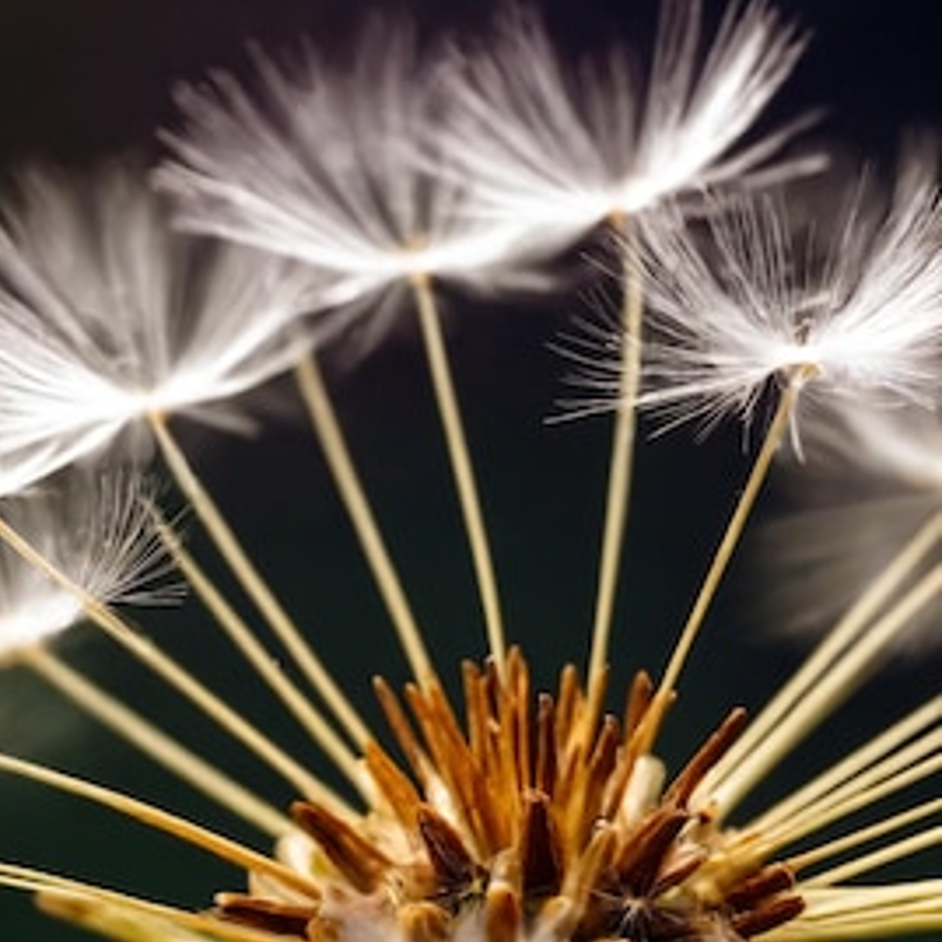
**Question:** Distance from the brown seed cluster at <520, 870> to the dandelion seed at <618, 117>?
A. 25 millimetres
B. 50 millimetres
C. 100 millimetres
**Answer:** A

